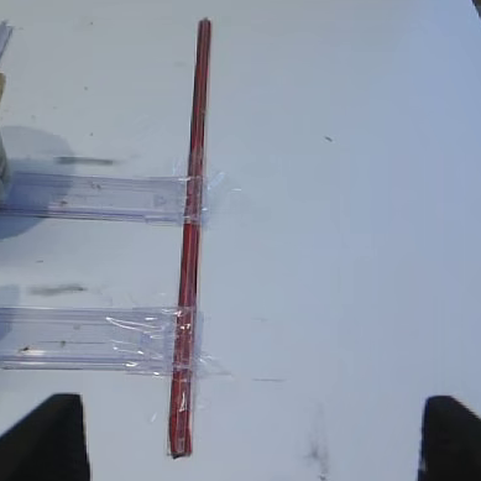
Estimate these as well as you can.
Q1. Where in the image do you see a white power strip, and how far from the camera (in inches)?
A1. no white power strip in view

Q2. State the distance between the gripper fingertips and the red strip located at column 189, row 231. No need to be exact.
A2. 11 inches

